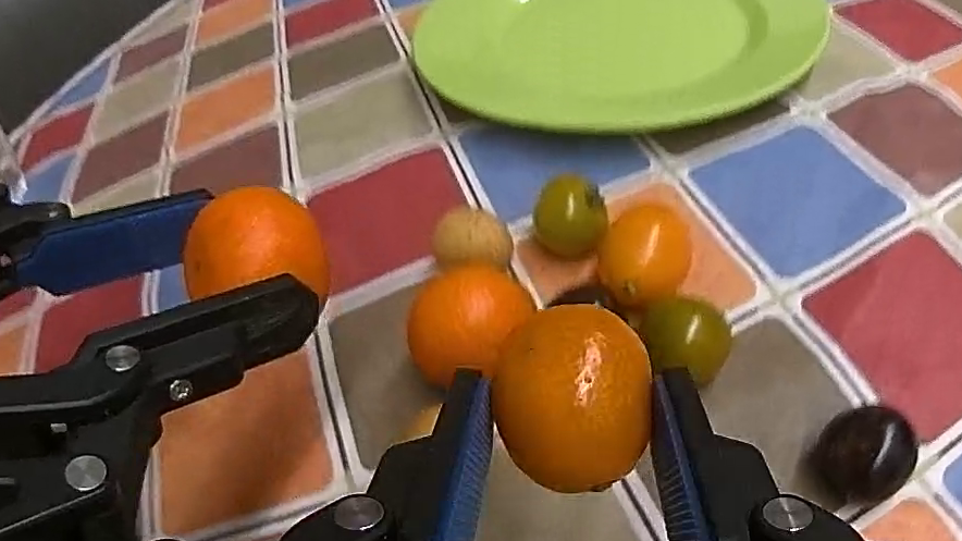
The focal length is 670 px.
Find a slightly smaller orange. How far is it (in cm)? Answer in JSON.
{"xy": [642, 259], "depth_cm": 20.7}
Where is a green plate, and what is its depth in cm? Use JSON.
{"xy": [605, 33], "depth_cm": 35.3}
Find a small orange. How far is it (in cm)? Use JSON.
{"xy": [248, 234], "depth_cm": 13.7}
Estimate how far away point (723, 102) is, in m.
0.27
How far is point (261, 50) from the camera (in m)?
0.41
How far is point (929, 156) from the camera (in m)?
0.26
